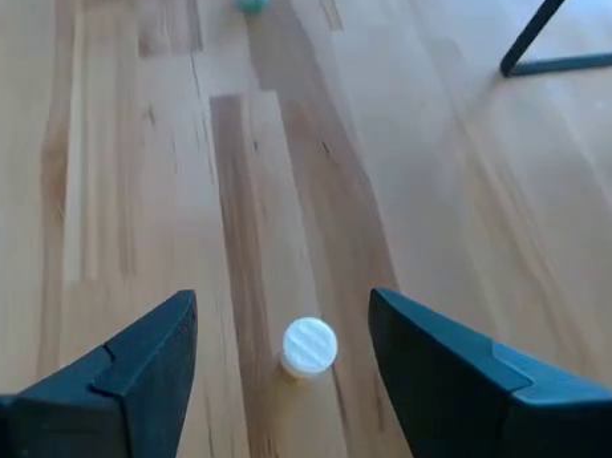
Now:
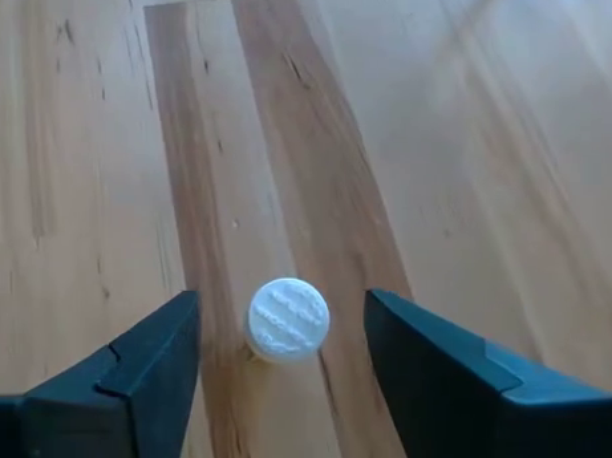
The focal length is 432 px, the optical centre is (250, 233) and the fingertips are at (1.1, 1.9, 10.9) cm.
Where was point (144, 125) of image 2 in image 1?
[206, 194]
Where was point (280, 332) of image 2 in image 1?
[304, 355]
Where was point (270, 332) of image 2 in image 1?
[297, 354]
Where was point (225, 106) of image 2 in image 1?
[269, 180]
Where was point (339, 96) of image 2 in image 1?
[361, 172]
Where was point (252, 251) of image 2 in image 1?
[286, 295]
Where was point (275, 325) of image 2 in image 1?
[301, 350]
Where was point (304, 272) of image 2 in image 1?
[326, 314]
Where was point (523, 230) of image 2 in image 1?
[509, 287]
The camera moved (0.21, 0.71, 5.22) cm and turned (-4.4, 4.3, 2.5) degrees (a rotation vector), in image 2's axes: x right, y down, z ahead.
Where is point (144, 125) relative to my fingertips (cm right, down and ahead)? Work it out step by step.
Same point in image 1: (206, 194)
Lens distortion: small
Corrected for the turn = (206, 194) rotated by (4.4, -4.3, -2.5) degrees = (170, 162)
Parallax in y = 162 − 125 = 37 px
Pixels from centre = 162 − 233 = -71 px
Depth = (focal length × move down − pixels from centre × move ahead) ÷ parallax = (432 × 0.71 − (-71) × 5.22) ÷ 37 = (306.72 − (-370.62)) ÷ 37 = 677.34 ÷ 37 = 18.3 cm
Right of the camera = (x − centre x) × depth ÷ focal length = (144 − 250) × 18.3 ÷ 432 = -4.5 cm
Down from the camera = (y − centre y) × depth ÷ focal length = (125 − 233) × 18.3 ÷ 432 = -4.6 cm
Offset = (right, down, depth) − fingertips = (-4.5, -4.6, 18.3) − (1.1, 1.9, 10.9) = (-5.6, -6.5, 7.4) cm
Between the fingers? no
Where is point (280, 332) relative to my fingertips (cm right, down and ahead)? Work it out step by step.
Same point in image 1: (304, 355)
Lens distortion: small
Corrected for the turn = (304, 355) rotated by (4.4, -4.3, -2.5) degrees = (275, 317)
Parallax in y = 317 − 332 = -15 px
Pixels from centre = 317 − 233 = 84 px
Depth = (focal length × move down − pixels from centre × move ahead) ÷ parallax = (432 × 0.71 − 84 × 5.22) ÷ (-15) = (306.72 − 438.48) ÷ (-15) = -131.76 ÷ (-15) = 8.8 cm
Right of the camera = (x − centre x) × depth ÷ focal length = (280 − 250) × 8.8 ÷ 432 = 0.6 cm
Down from the camera = (y − centre y) × depth ÷ focal length = (332 − 233) × 8.8 ÷ 432 = 2.0 cm
Offset = (right, down, depth) − fingertips = (0.6, 2.0, 8.8) − (1.1, 1.9, 10.9) = (-0.5, 0.1, -2.1) cm
Between the fingers? yes
